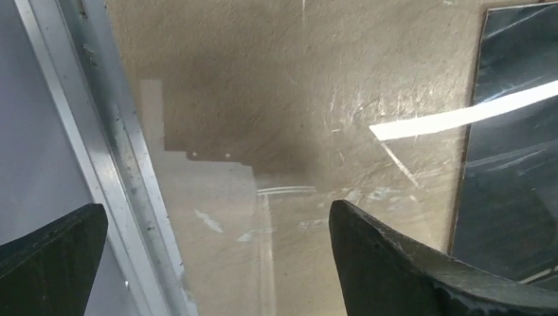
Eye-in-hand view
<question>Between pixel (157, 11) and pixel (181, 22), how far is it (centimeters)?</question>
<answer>0.8 cm</answer>
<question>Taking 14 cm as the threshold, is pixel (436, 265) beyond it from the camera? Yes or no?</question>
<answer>No</answer>
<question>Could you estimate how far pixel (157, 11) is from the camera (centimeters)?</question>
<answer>12.4 cm</answer>
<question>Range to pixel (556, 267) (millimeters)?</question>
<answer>195 mm</answer>
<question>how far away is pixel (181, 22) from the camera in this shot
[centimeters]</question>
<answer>12.7 cm</answer>
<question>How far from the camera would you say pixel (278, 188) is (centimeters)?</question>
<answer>16.1 cm</answer>
